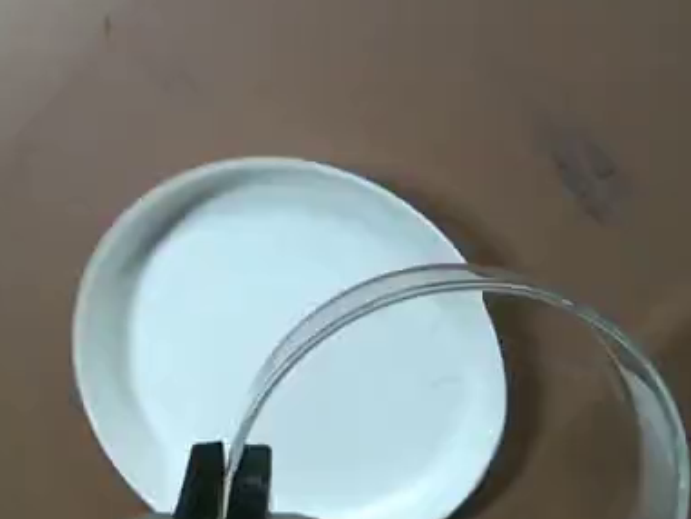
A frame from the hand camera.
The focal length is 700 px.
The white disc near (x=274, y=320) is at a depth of 308 mm.
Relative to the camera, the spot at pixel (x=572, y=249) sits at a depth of 284 mm.
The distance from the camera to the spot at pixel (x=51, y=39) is 290 mm.
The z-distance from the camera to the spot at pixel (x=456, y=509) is 306 mm.
